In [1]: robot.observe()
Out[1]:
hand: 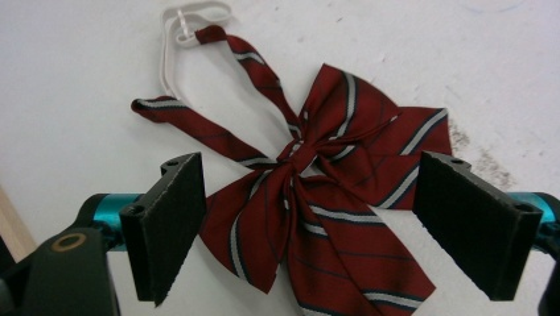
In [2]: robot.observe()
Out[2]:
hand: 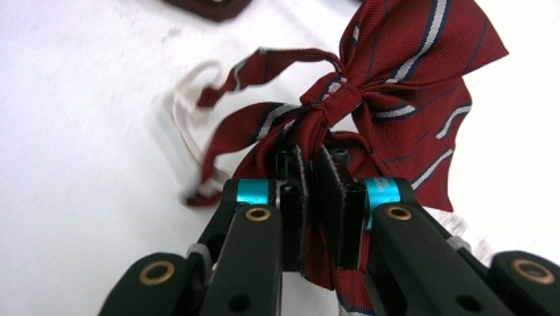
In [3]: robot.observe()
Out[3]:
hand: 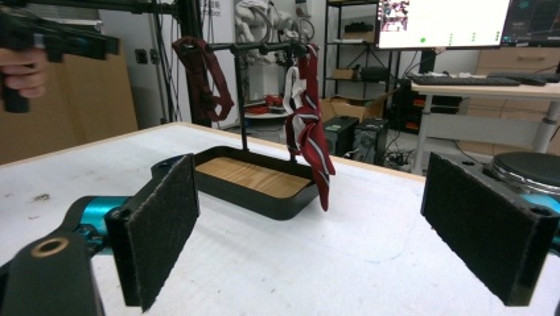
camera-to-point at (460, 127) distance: 1.66 metres
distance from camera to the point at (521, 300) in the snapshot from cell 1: 0.14 metres
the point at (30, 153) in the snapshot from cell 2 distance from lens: 0.16 metres
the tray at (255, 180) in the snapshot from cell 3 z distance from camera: 0.40 metres
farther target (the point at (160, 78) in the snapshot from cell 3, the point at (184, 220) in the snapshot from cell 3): The point at (160, 78) in the snapshot from cell 3
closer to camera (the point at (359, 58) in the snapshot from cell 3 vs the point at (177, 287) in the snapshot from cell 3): The point at (177, 287) in the snapshot from cell 3
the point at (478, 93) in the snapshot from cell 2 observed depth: 0.22 metres
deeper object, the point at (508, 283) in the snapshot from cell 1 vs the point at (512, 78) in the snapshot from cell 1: The point at (512, 78) in the snapshot from cell 1
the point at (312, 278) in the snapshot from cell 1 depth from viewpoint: 0.14 metres
